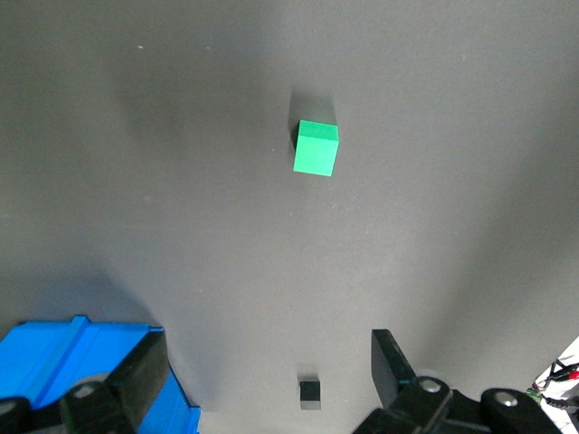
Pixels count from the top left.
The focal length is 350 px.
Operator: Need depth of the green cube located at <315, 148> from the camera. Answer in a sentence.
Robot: Its depth is about 0.304 meters.
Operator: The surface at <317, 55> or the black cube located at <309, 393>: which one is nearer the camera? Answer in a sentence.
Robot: The closer one is the surface at <317, 55>.
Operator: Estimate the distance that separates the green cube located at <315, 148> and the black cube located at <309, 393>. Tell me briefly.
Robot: Somewhere around 0.477 meters.
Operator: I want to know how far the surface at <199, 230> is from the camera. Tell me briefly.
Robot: 0.414 meters, roughly.
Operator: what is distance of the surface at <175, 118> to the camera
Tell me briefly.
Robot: Around 0.330 meters.
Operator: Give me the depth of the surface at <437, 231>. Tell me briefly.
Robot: 0.395 meters or so.
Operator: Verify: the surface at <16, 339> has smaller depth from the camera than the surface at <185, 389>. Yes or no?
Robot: yes
